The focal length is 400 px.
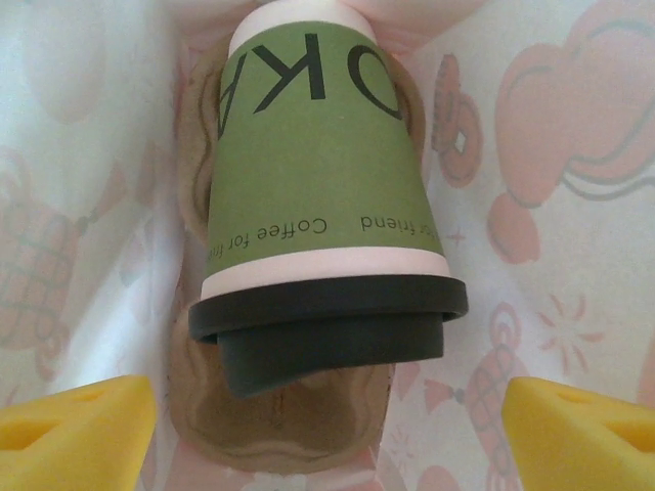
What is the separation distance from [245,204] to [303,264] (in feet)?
0.078

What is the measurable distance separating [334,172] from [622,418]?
0.076 meters

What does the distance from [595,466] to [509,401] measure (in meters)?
0.027

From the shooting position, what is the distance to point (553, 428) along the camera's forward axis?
2.95 inches

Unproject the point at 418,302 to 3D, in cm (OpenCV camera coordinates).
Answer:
(2.2, 1.3, 9.1)

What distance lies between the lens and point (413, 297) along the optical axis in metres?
0.091

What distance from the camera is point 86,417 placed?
0.070m

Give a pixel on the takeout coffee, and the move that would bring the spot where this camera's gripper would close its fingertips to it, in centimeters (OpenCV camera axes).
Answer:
(322, 194), offset (-0.1, -4.7, 0.4)

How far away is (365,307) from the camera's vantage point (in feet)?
0.287

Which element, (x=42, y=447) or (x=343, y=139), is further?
(x=343, y=139)

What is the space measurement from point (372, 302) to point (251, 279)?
0.094ft

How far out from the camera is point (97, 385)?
0.083m

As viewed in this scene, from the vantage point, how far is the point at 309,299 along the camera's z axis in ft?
0.289

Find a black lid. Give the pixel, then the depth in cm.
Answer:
(328, 327), 9.0 cm

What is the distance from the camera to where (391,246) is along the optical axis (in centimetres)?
9.7

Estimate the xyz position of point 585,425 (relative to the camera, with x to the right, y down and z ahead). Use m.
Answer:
(0.045, 0.030, 0.067)

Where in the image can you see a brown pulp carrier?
[276,425]

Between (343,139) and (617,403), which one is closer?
(617,403)

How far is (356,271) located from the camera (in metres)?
0.092
